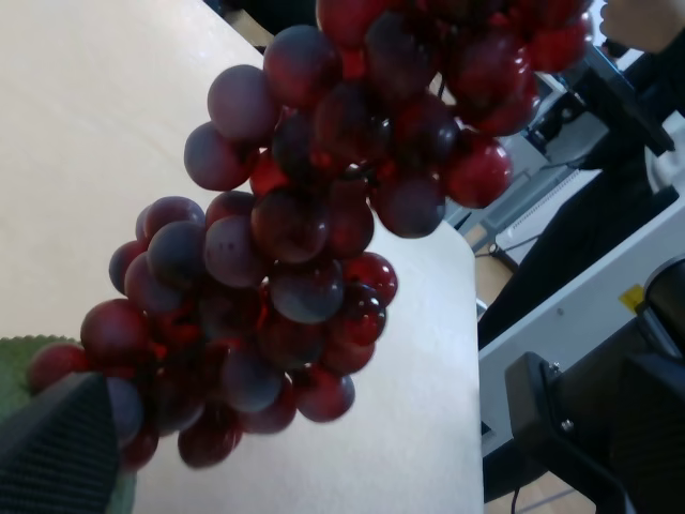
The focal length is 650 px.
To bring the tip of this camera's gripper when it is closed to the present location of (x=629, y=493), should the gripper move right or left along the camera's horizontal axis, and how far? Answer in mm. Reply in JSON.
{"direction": "right", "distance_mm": 47}

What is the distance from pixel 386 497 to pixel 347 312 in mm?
242

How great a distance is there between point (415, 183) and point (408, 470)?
0.968 ft

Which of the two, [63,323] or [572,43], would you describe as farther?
[63,323]

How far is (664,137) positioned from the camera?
0.901m

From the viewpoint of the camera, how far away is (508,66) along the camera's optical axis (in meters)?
0.139

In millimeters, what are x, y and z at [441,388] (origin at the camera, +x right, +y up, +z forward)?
(74, -100, 507)

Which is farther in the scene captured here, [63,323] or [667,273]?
[667,273]

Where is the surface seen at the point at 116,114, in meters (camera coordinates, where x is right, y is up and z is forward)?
(-0.158, 0.100, 0.453)

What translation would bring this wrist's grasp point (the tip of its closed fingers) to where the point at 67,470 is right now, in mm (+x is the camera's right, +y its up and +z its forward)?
(-46, -5, -19)

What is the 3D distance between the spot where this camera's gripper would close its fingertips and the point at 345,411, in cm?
8.0

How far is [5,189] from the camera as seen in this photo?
1.110 ft

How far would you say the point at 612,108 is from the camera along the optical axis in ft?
3.082

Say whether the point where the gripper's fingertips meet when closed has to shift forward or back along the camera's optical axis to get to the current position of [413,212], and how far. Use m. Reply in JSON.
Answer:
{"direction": "forward", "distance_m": 0.040}

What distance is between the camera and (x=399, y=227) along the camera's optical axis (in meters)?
0.164

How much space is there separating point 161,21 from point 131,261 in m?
0.470

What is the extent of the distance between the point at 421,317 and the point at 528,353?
93mm

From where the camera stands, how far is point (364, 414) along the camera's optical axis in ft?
1.370

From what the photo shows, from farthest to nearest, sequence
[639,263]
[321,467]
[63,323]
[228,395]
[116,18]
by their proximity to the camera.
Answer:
[639,263] → [116,18] → [321,467] → [63,323] → [228,395]

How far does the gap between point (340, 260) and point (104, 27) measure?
0.438 m

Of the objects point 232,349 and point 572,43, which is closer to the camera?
point 572,43

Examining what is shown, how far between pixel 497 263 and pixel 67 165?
2.665 m

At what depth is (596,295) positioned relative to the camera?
785 millimetres

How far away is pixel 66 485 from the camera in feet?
0.332

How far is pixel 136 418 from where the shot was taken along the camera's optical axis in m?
0.178

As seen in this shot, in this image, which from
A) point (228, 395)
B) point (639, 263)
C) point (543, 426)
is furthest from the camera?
point (639, 263)

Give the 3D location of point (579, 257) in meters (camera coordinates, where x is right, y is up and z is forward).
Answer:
(0.390, 0.002, 1.093)
